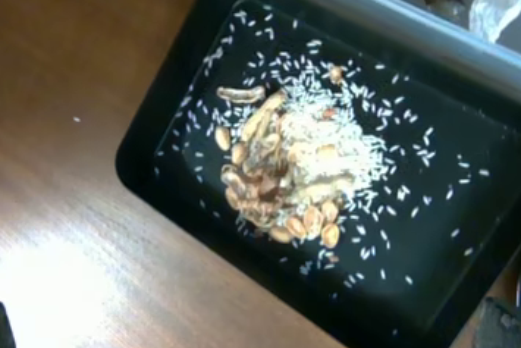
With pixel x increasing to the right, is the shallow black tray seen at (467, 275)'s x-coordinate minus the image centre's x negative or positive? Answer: Positive
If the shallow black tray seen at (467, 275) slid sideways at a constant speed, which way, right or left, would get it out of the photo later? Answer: Left
